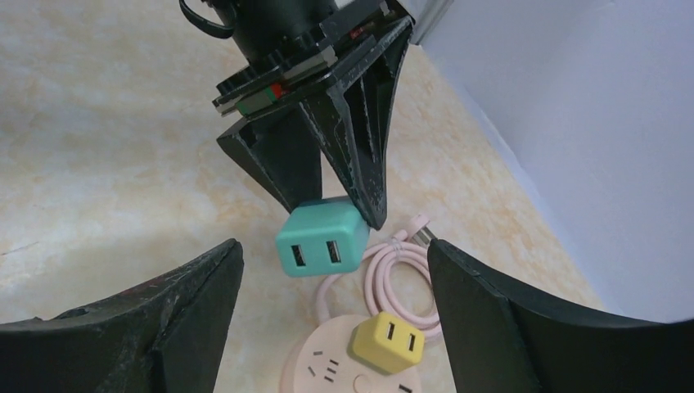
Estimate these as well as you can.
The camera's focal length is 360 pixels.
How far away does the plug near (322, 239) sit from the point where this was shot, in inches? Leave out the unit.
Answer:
6.6
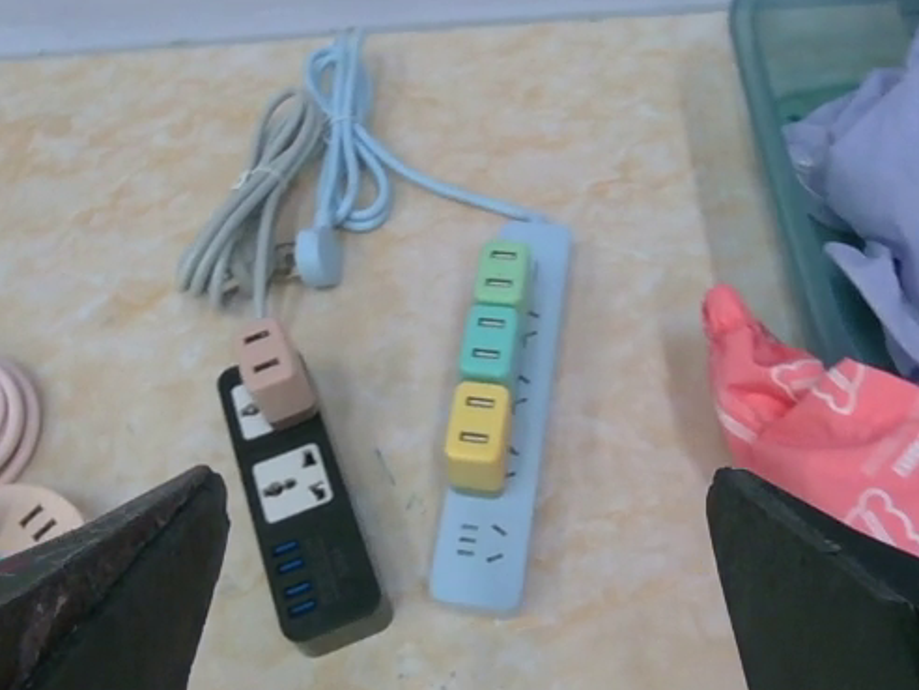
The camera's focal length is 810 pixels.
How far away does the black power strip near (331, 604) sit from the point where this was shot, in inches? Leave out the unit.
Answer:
14.7
